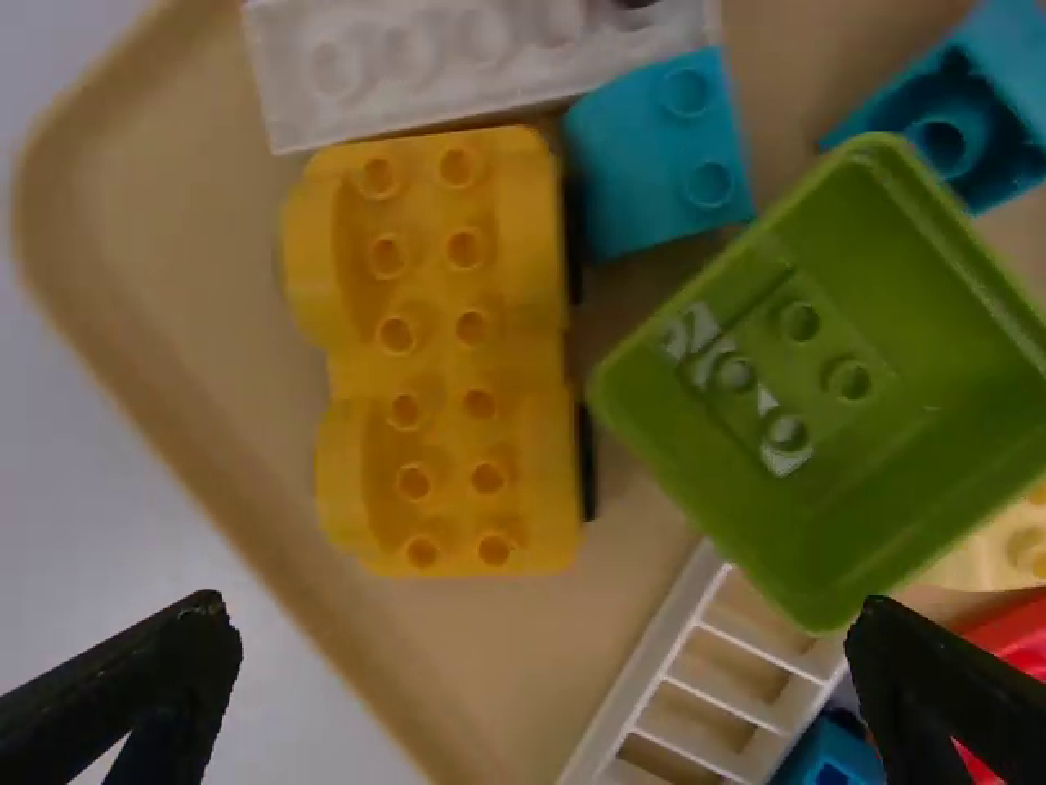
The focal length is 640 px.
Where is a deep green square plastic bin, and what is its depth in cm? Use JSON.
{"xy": [916, 444], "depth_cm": 12.4}
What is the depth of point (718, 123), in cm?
11.9
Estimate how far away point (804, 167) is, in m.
0.143
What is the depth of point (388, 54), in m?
0.139
